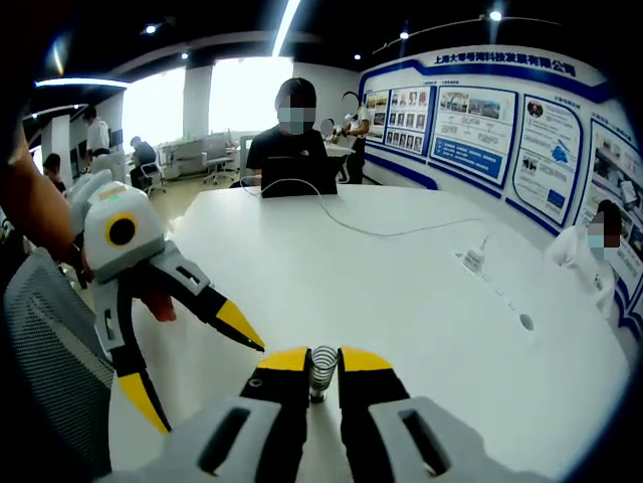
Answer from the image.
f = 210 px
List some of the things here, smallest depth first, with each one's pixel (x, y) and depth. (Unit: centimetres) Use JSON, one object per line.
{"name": "white power adapter", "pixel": [473, 260], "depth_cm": 33.7}
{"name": "black laptop", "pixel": [320, 173], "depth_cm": 57.9}
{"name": "gray mesh chair", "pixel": [245, 141], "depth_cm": 122.3}
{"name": "white office chair", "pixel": [152, 172], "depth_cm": 264.6}
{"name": "white office chair", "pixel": [215, 159], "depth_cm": 339.7}

